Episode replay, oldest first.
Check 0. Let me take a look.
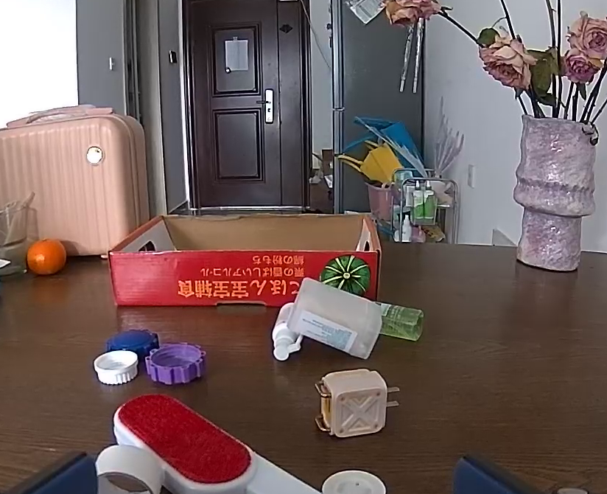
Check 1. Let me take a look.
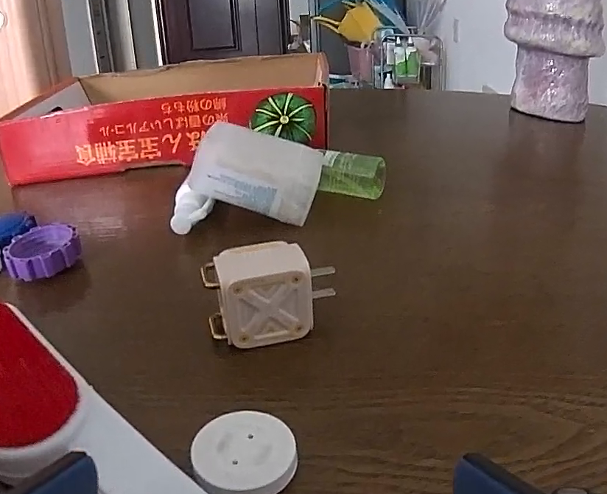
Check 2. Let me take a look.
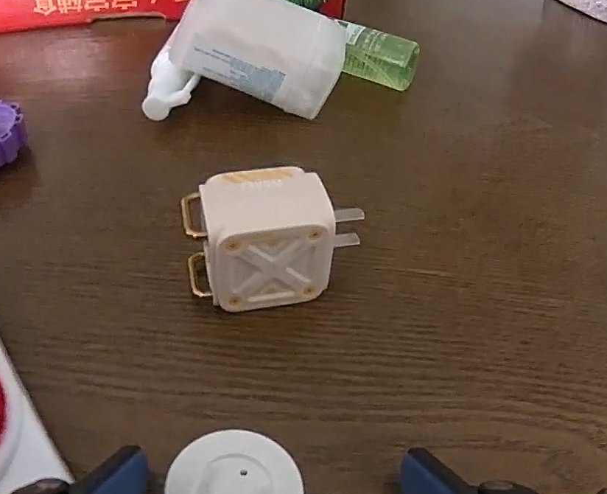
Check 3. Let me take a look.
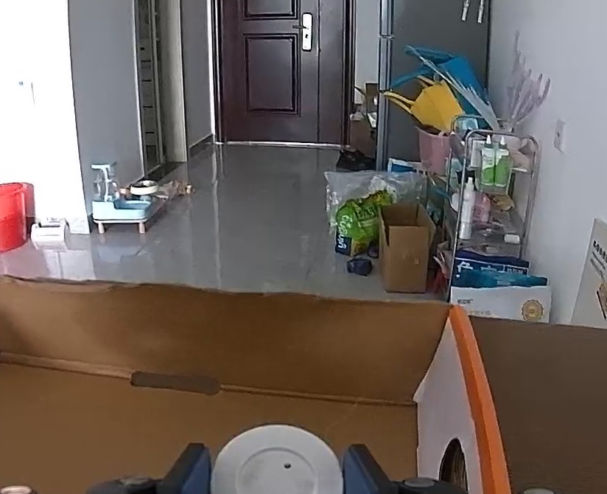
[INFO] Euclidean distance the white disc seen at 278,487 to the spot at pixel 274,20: 182.1 inches
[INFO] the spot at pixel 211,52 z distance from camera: 175.0 inches
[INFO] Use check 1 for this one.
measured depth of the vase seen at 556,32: 23.5 inches
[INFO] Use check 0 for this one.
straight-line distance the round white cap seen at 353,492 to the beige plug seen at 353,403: 3.1 inches
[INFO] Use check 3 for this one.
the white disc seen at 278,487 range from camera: 5.0 inches
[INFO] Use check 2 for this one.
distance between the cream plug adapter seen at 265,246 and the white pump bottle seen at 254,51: 5.1 inches
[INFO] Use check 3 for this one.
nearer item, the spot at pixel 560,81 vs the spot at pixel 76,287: the spot at pixel 76,287
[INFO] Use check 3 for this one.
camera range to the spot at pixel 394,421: 11.7 inches
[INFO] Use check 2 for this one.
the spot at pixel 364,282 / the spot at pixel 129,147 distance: 5.5 inches
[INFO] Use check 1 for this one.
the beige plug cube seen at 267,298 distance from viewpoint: 10.0 inches
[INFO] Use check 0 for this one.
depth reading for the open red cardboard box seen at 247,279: 25.4 inches
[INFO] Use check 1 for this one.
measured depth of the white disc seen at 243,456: 7.6 inches
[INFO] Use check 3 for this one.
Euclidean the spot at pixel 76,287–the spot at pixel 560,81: 64.6 inches
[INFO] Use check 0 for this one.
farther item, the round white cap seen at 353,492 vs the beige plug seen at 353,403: the beige plug
